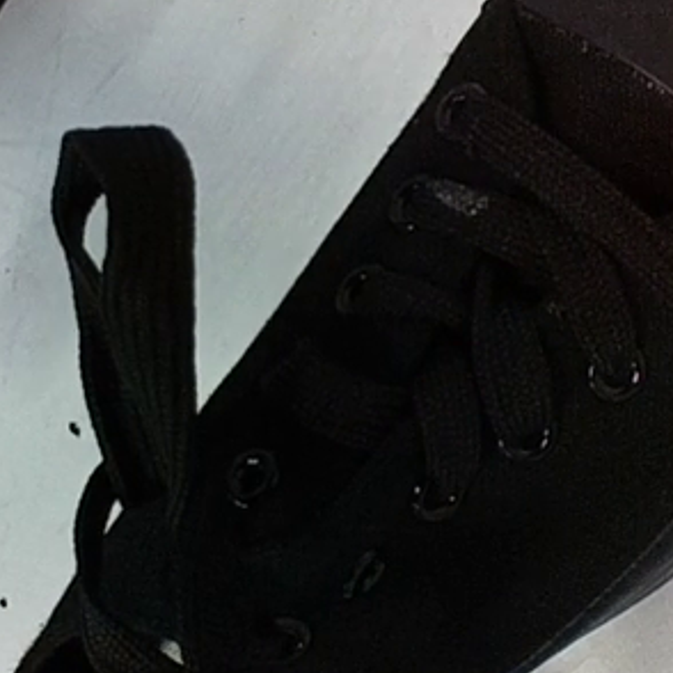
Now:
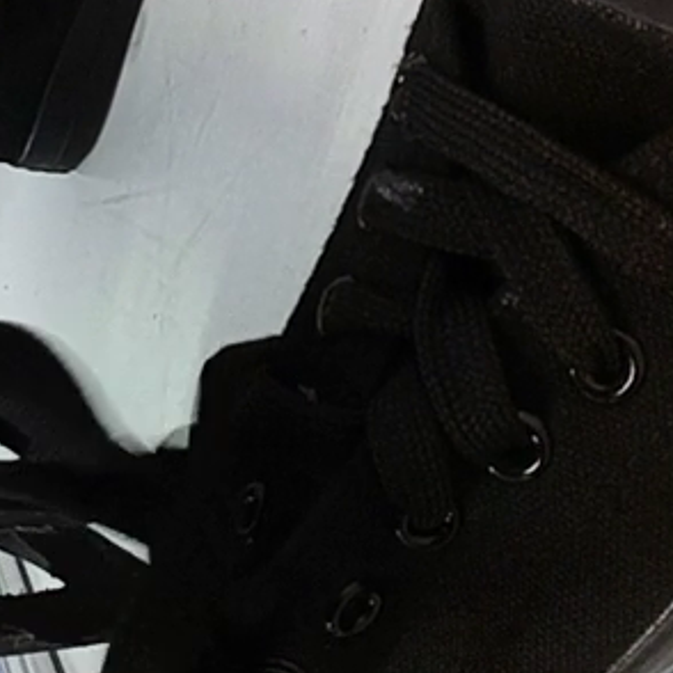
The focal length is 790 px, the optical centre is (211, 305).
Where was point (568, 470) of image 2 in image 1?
[568, 454]
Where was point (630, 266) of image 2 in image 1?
[657, 297]
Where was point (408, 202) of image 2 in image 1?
[470, 211]
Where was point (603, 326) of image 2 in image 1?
[625, 339]
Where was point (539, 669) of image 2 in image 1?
[514, 620]
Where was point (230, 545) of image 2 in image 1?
[239, 509]
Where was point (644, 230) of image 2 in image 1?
out of view
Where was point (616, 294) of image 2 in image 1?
[636, 316]
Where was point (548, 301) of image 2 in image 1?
[586, 314]
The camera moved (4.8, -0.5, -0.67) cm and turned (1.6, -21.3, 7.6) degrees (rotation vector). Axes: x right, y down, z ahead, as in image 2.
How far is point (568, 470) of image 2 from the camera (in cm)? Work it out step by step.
Match in image 1: (568, 454)
Lens distortion: too large to triangulate
Estimated depth ≈ 8.7 cm
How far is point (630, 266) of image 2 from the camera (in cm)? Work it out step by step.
Match in image 1: (657, 297)
Lens distortion: too large to triangulate
Estimated depth ≈ 7.5 cm
